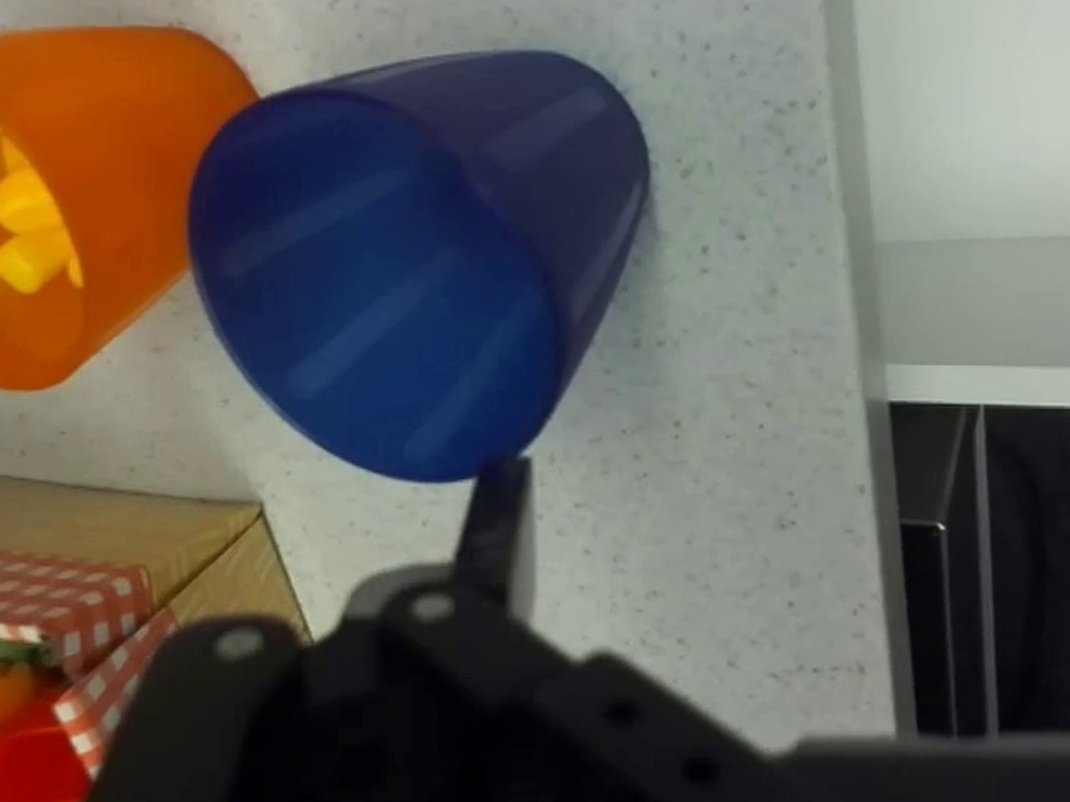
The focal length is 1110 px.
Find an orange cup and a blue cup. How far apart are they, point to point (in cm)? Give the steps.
Orange cup: pixel (111, 101), depth ≈ 23.5 cm
Blue cup: pixel (419, 192), depth ≈ 25.4 cm
Difference across the image ≈ 6.4 cm
Depth difference = 25.4 - 23.5 = 1.9 cm
Total distance = √(difference across the image² + depth difference²) = √(6.4² + 1.9²) = 6.7 cm
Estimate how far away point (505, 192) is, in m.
0.171
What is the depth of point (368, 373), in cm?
22.7
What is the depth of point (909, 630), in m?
0.344
